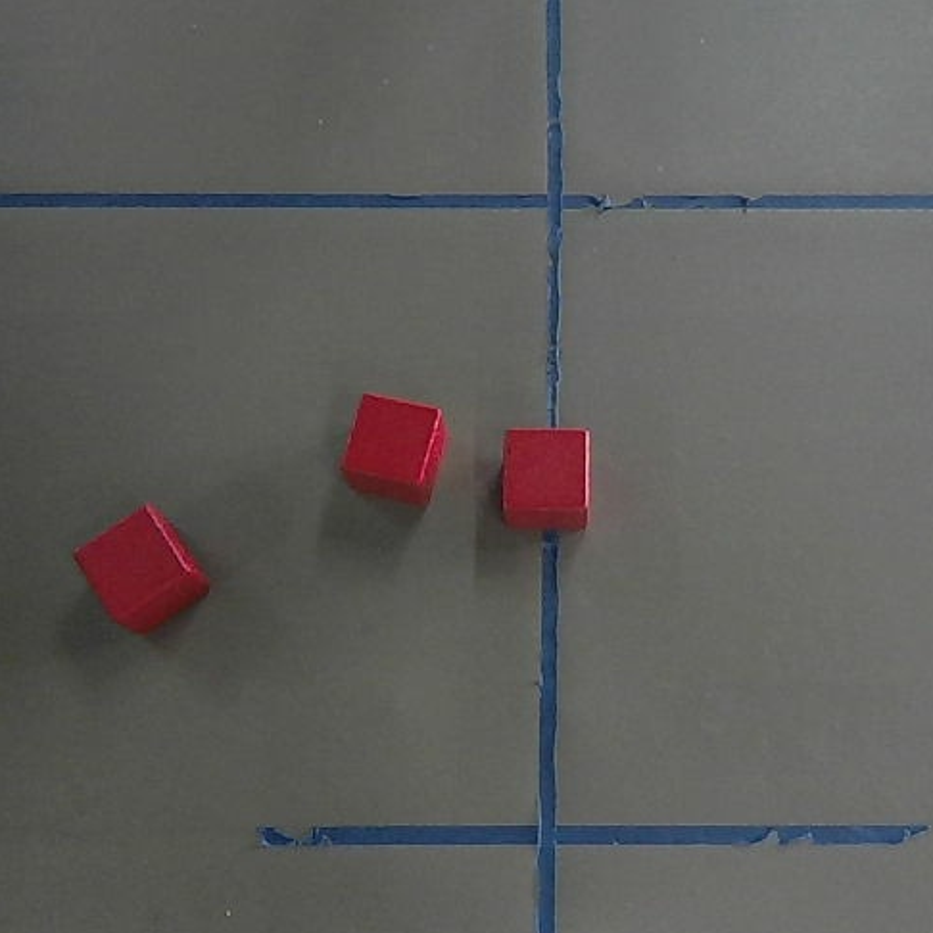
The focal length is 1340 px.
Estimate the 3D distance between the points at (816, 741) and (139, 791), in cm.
38.9
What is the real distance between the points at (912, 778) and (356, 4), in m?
0.630
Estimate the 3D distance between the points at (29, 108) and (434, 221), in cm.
29.5
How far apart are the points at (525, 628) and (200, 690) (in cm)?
19.3
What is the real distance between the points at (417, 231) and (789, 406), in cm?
27.0
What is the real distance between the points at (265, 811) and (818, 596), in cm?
34.4
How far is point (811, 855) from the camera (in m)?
0.756
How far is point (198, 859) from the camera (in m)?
0.751
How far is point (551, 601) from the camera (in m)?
0.800
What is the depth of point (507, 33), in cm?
94.3
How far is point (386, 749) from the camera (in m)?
0.769
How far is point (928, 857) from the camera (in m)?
0.757
